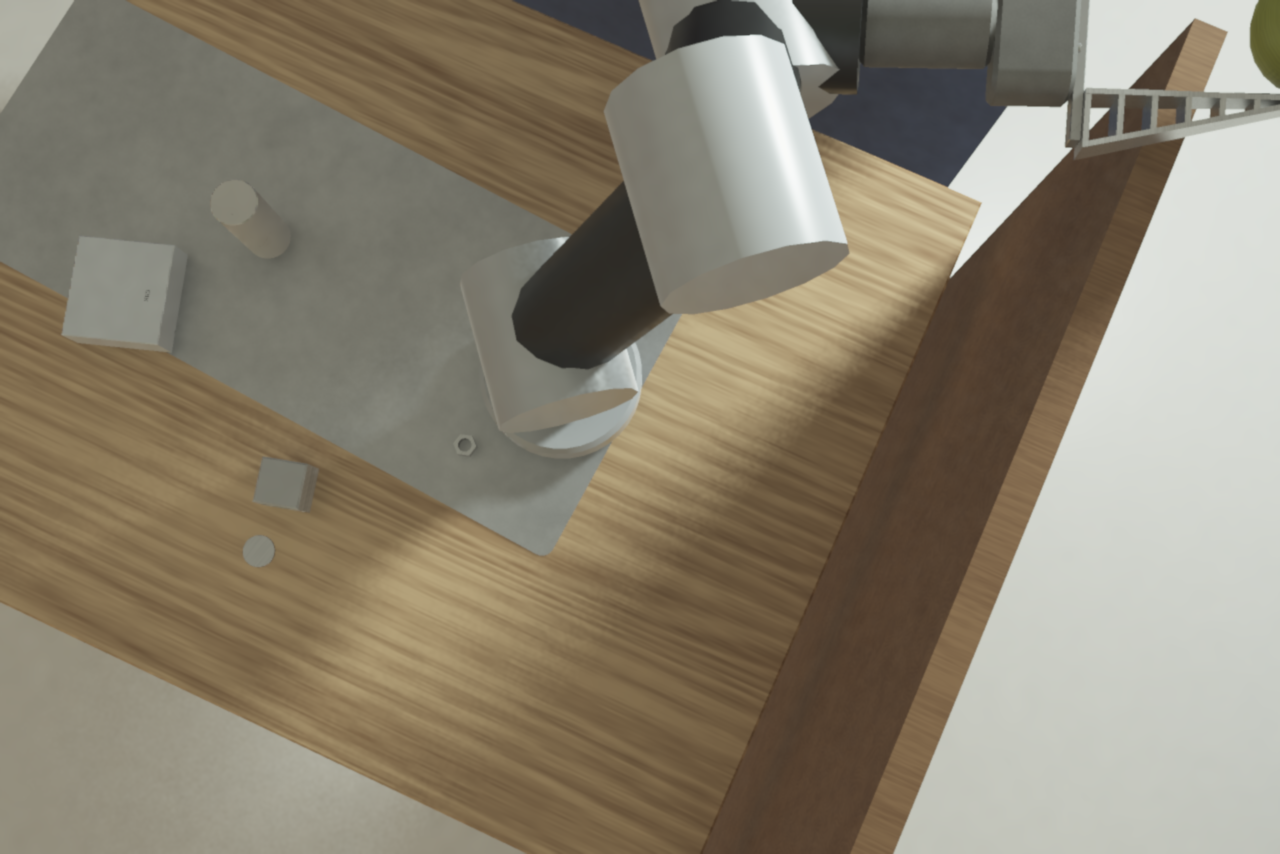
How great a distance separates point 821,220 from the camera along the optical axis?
0.56 metres

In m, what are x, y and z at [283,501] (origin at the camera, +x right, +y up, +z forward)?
(-0.273, -0.057, 0.921)

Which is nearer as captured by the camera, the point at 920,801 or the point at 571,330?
the point at 571,330

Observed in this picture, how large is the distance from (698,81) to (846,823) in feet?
1.29

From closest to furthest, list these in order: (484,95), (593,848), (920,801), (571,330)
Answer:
(571,330), (593,848), (484,95), (920,801)

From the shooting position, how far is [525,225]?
990 mm

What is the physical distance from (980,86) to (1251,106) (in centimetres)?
60.3

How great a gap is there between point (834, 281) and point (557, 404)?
31.8 centimetres

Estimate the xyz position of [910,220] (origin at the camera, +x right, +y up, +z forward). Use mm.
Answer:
(223, 170, 992)

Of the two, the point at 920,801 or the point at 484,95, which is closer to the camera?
the point at 484,95

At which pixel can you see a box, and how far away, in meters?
[125,294], 0.950 meters

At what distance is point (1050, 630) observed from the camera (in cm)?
181.4

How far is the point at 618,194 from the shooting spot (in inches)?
24.93

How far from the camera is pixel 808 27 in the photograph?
0.64m

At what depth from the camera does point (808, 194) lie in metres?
0.56

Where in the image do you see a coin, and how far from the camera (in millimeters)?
(259,551), 949 millimeters

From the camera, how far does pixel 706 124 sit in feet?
1.82

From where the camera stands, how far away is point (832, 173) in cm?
99.8

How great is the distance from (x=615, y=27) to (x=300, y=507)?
77.1cm
